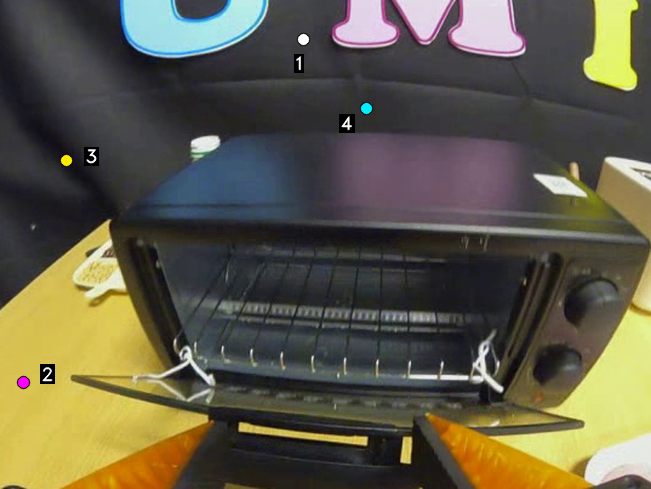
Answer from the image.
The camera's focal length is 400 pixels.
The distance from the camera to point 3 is six hundred eighty-six millimetres.
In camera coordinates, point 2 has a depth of three hundred four millimetres.
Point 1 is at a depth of six hundred nine millimetres.
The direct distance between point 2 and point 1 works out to seven hundred eight millimetres.
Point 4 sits six hundred seventy-two millimetres from the camera.
